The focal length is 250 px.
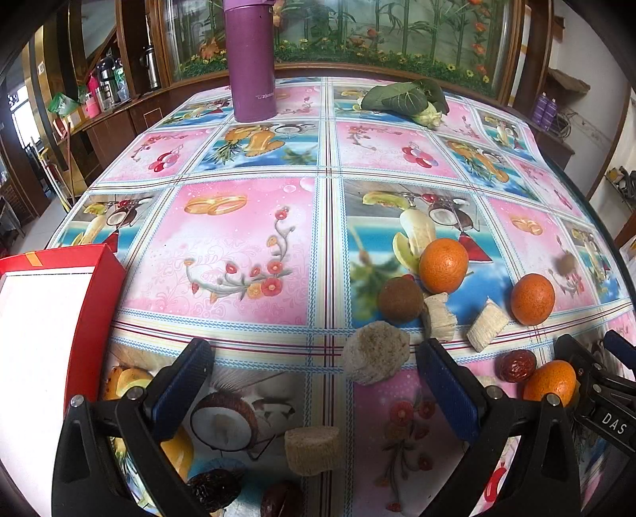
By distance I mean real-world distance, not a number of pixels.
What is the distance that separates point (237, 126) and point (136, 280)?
0.248 m

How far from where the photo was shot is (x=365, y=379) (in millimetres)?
89

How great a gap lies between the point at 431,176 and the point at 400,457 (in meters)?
0.228

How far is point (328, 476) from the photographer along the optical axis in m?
0.077

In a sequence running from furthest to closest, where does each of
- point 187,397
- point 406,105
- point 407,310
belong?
point 406,105 > point 407,310 > point 187,397

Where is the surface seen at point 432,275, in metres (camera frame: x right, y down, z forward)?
(0.060, 0.003, 0.116)

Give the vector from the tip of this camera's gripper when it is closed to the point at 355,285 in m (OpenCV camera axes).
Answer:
(0.023, -0.026, 0.005)

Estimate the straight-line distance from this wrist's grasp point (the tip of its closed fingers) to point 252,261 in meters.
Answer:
0.057

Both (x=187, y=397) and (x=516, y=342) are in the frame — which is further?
(x=516, y=342)

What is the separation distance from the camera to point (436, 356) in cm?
8.9

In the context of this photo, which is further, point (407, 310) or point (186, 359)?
point (407, 310)

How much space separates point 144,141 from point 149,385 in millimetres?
360

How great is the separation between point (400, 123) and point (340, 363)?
1.109 feet

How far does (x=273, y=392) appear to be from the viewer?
0.332 ft

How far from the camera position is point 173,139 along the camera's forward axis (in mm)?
265

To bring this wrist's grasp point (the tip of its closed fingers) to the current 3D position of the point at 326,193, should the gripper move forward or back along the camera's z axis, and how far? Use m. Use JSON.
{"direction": "forward", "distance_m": 0.053}

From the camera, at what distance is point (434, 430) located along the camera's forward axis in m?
0.087

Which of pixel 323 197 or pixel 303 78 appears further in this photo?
pixel 303 78

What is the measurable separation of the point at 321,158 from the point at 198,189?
11.7cm

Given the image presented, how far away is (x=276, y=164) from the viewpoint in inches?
8.26

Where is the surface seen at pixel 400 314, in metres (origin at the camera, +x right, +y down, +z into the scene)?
(0.039, 0.021, 0.108)

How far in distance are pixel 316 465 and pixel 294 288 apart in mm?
91

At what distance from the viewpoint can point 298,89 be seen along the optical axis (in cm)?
35.0

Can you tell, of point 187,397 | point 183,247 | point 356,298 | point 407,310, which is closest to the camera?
point 187,397

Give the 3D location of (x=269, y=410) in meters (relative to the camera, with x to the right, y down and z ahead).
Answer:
(-0.021, 0.063, 0.096)

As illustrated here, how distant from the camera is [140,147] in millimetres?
252

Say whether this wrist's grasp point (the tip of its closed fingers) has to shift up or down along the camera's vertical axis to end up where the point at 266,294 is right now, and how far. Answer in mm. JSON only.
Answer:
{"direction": "up", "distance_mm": 21}
